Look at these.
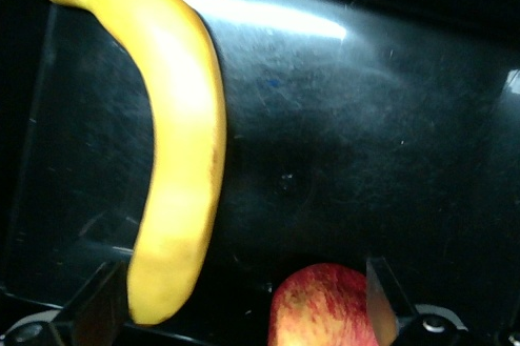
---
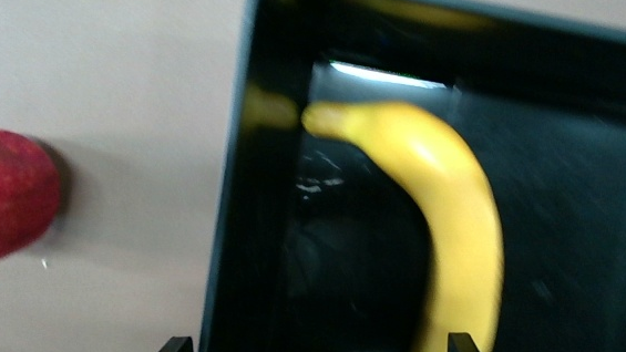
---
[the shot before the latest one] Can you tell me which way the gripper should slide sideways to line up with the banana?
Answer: Left
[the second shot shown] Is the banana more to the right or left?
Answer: Right
